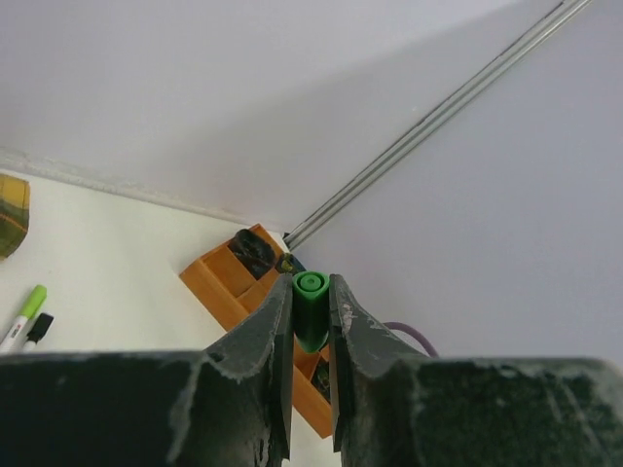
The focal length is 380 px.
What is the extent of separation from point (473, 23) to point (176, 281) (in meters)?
0.70

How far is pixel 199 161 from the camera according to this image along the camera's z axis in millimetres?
636

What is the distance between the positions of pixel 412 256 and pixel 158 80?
25.06 inches

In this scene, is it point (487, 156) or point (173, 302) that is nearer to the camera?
point (173, 302)

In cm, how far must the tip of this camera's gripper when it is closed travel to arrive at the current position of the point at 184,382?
11.7

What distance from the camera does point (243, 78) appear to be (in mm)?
541

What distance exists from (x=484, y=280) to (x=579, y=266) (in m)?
0.17

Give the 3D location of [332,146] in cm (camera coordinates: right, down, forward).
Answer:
(3.1, -18.2, 79.9)

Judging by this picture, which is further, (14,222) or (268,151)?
(268,151)

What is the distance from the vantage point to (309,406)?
1.933 ft

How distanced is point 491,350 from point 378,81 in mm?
586

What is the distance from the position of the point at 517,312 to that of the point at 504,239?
0.496ft

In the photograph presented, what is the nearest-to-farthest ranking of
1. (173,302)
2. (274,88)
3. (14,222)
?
(14,222) → (173,302) → (274,88)

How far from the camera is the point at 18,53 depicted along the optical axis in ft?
1.23

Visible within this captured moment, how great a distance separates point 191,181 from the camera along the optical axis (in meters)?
0.67

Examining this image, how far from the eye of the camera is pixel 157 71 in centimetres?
46.4

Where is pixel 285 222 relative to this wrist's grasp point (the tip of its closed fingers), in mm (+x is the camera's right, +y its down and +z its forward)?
(-78, -46, 820)

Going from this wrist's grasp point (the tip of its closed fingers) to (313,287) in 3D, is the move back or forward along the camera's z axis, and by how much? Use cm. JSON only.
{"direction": "back", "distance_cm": 2.4}

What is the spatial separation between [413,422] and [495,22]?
2.930 ft

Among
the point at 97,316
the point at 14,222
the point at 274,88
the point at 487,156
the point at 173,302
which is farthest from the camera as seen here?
the point at 487,156

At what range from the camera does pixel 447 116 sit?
2.863 feet

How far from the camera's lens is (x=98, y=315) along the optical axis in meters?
0.43

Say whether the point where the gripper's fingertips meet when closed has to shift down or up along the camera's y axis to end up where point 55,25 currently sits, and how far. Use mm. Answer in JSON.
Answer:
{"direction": "up", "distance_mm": 224}

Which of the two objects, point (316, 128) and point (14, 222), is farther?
point (316, 128)

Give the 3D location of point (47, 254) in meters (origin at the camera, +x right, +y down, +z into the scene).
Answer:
(-0.312, 0.025, 0.433)

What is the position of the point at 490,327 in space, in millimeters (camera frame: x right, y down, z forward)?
(360, 197, 787)

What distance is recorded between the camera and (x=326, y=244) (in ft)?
3.26
